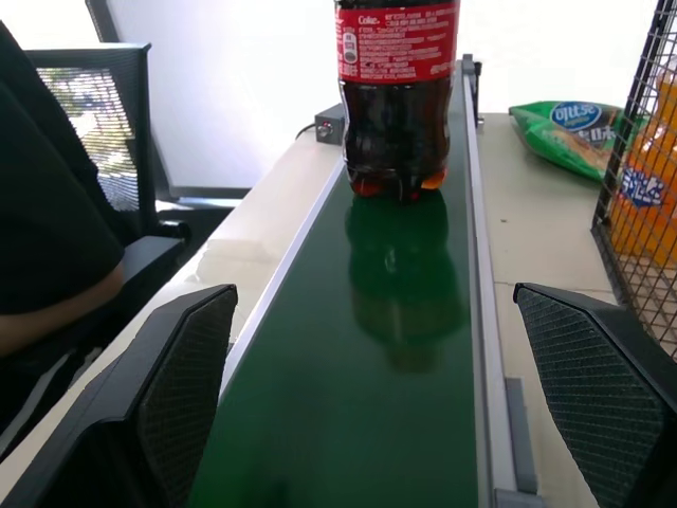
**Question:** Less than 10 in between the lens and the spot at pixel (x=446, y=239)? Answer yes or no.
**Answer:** yes

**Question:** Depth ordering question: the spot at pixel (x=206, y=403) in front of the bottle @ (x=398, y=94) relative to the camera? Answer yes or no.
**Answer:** yes

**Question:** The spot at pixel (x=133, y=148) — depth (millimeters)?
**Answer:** 694 mm

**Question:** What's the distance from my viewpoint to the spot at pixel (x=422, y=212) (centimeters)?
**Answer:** 22.9 cm

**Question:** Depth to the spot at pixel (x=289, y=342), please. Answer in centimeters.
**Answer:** 15.4 cm

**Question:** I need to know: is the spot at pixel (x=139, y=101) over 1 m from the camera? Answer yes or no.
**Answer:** no

